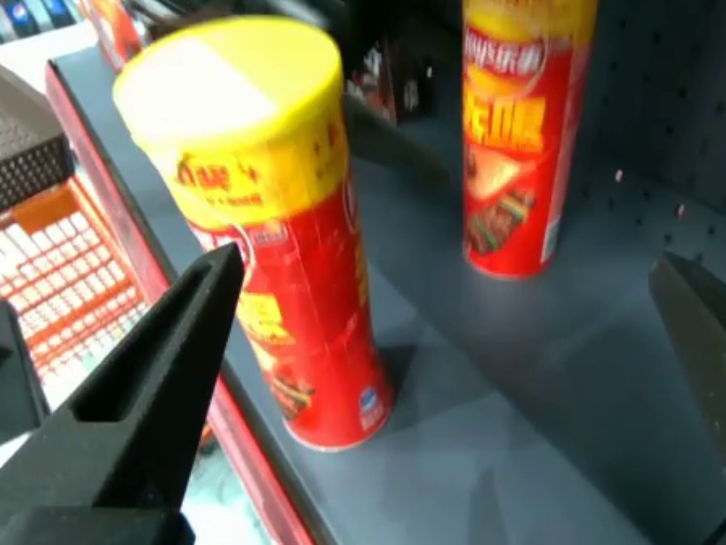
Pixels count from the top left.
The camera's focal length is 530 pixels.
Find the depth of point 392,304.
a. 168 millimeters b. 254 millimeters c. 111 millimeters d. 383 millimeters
d. 383 millimeters
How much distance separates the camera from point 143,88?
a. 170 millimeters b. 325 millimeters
a. 170 millimeters
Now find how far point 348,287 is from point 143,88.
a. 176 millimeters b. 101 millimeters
b. 101 millimeters
